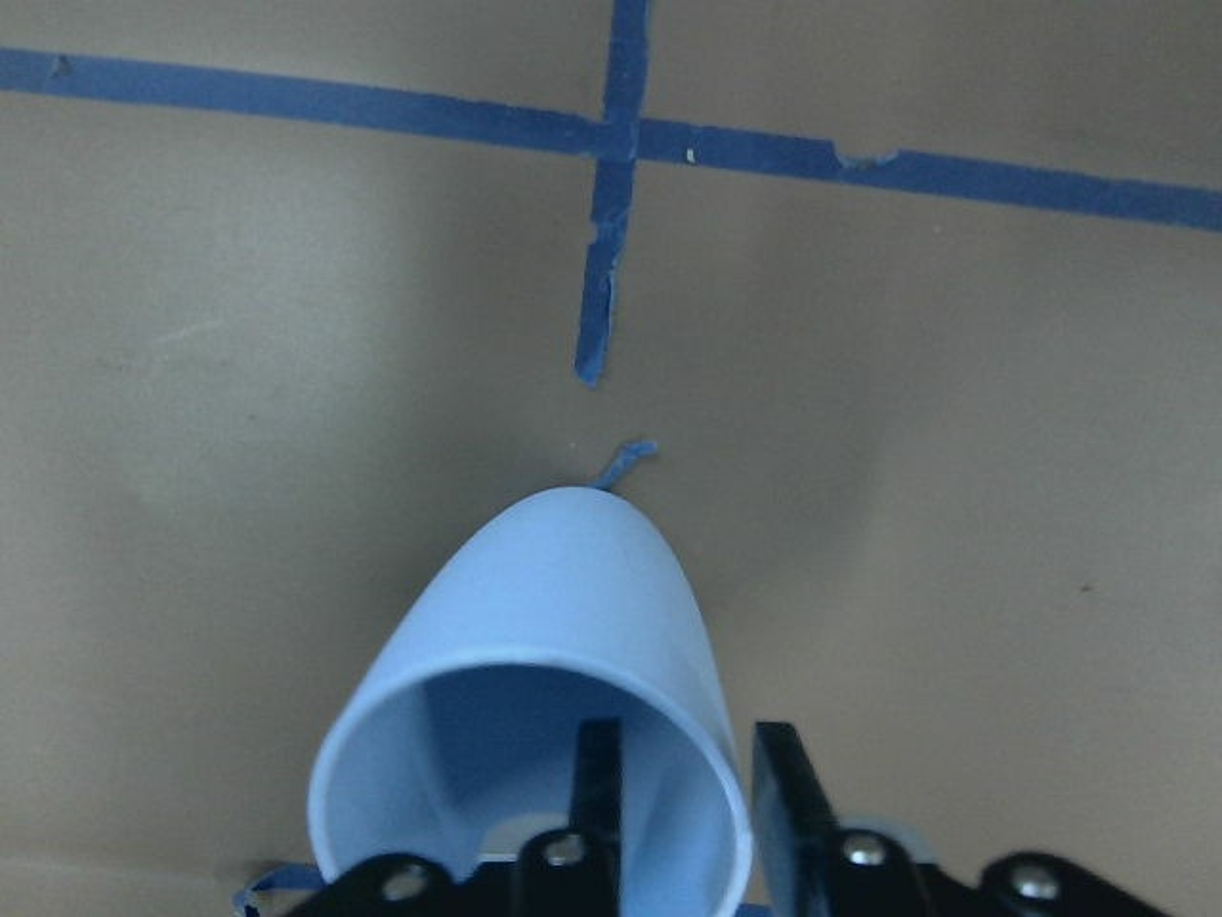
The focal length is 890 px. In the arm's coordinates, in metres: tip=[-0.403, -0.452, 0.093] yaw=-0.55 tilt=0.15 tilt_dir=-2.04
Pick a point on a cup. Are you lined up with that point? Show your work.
Cup: pixel (562, 621)
Where the gripper would land: (656, 570)
Offset right in the image ~ -0.021 m
Offset up in the image ~ 0.030 m, after correcting for the viewing angle (in raw pixels, the point is below the landing spot)
Image right, in the arm's axes = (cos(yaw), sin(yaw)) = (cos(-0.55), sin(-0.55)) = (0.853, -0.523)
Image up, in the arm's axes = (-sin(yaw), cos(yaw)) = (0.523, 0.853)
Move = offset right * image right + offset up * image up = -0.021 * (0.853, -0.523) + 0.030 * (0.523, 0.853) = (-0.002, 0.037) m
Goal = tip + move = (-0.403, -0.452) + (-0.002, 0.037) = (-0.405, -0.415) m
Distance to move = sqrt((-0.002)**2 + 0.037**2) = 0.037 m
Lined up (within 0.02 m)? 0.037 >= 0.02, so no
